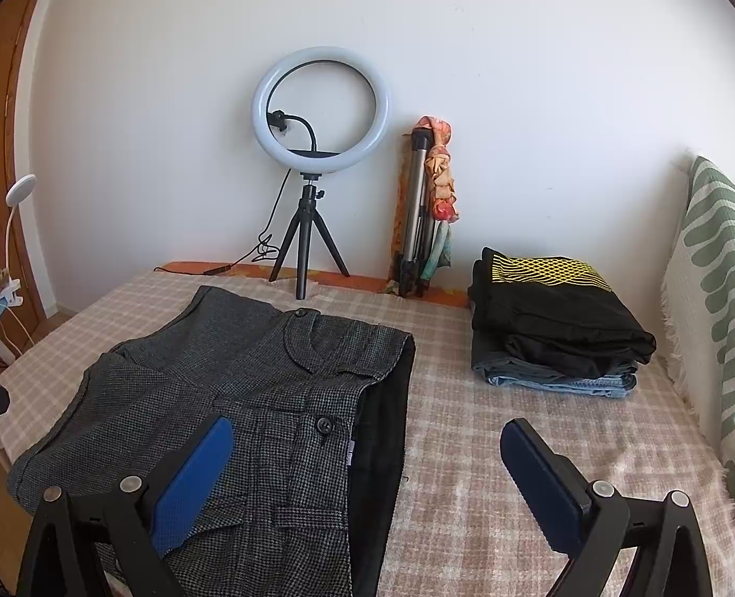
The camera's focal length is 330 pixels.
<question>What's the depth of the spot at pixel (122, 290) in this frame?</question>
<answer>606 millimeters</answer>
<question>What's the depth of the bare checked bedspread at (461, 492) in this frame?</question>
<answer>237 millimeters</answer>
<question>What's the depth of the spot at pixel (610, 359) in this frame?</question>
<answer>292 millimeters</answer>
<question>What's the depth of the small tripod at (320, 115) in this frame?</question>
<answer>540 millimeters</answer>
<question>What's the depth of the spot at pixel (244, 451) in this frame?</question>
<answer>244 millimeters</answer>
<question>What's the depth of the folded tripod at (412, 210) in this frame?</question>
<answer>521 millimeters</answer>
